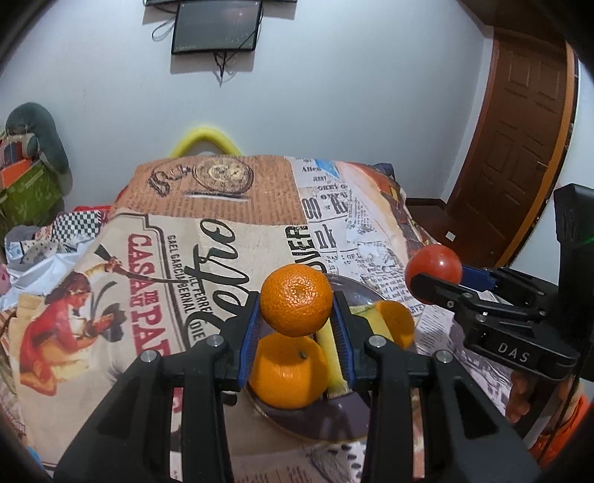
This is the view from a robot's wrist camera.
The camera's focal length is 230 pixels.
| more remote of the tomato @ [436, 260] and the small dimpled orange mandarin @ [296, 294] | tomato |
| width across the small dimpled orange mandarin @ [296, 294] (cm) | 3 |
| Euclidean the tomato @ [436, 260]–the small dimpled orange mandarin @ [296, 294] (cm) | 11 |
